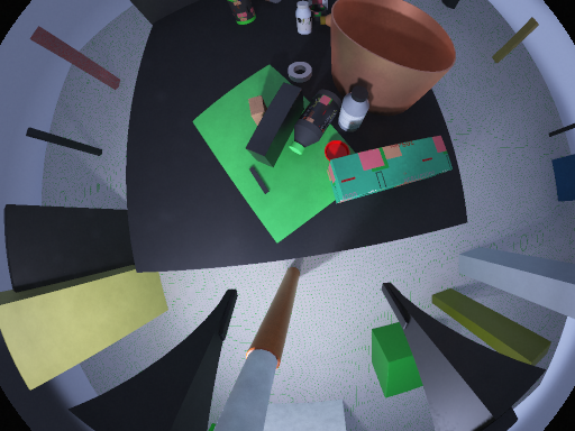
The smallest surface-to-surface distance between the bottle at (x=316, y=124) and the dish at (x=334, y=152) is 20mm.
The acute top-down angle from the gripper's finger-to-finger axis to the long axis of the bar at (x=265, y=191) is 58°.
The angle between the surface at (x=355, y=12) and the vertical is 3°.
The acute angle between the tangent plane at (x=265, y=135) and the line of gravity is 90°.
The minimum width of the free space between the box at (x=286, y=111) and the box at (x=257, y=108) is 12mm.
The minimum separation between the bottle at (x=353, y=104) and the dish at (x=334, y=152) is 33mm.
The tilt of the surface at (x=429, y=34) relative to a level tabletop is 88°.
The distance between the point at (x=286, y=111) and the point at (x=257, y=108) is 73mm.
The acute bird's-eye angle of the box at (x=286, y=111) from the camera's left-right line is 64°.
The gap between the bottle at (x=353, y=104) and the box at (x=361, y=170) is 75mm.
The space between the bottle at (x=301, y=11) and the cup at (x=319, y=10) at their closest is 35mm.
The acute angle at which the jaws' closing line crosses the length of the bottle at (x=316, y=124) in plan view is 57°.
